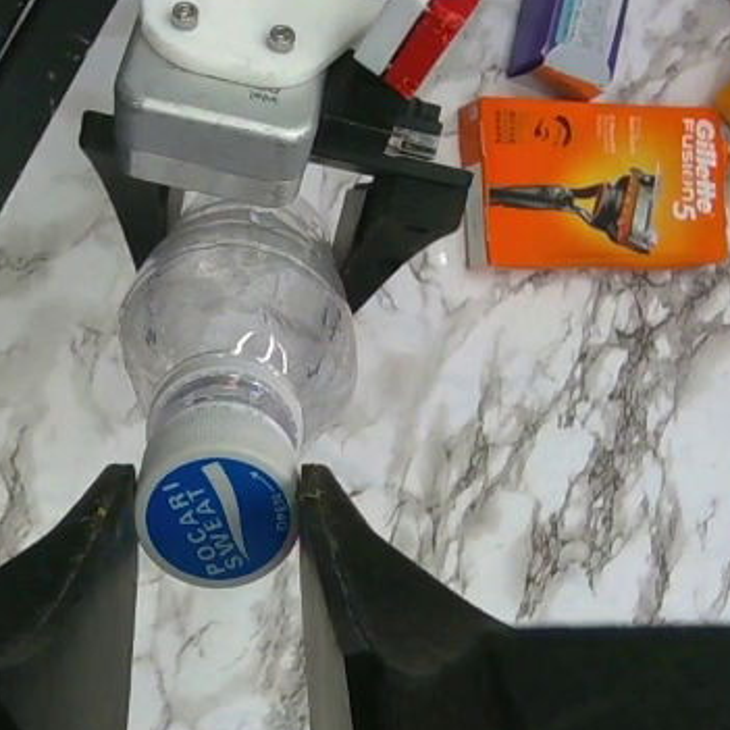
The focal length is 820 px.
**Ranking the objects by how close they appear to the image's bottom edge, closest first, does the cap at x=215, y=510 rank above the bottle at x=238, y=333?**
Yes.

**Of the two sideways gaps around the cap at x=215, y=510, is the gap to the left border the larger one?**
No.

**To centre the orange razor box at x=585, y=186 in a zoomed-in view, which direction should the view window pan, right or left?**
Right.

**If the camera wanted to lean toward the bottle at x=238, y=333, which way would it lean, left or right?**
Left.

